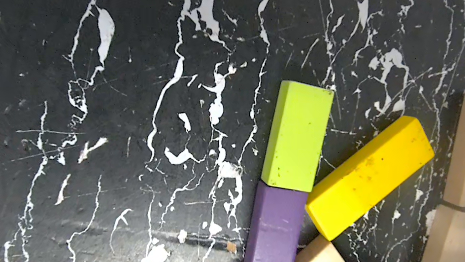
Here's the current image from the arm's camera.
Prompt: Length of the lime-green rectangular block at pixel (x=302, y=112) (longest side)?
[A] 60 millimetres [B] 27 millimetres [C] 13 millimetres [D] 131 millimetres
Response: A

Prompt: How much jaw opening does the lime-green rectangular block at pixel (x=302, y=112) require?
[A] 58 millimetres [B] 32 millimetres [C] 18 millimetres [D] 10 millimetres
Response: B

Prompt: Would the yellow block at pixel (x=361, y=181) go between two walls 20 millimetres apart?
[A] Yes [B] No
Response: B

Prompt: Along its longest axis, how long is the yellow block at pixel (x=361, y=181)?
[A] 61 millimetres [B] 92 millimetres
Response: B

